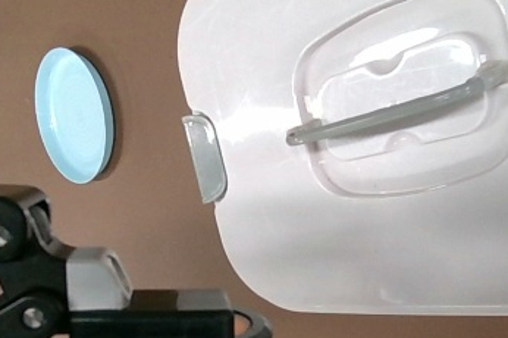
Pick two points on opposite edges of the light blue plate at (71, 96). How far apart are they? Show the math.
True size ≈ 18.2 cm
Edge pixels: (62, 49), (86, 180)
Apparent size = √((86 - 62)² + (180 - 49)²) = 133 px
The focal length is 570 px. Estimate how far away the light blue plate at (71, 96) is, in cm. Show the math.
Distance = focal length × true size / apparent size = 570 × 18.2 / 133 = 78.0 cm
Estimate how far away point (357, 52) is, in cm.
31.3
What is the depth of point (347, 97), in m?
0.326
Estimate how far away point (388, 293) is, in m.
0.348
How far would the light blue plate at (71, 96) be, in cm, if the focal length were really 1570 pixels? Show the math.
Distance = focal length × true size / apparent size = 1570 × 18.2 / 133 = 214.8 cm
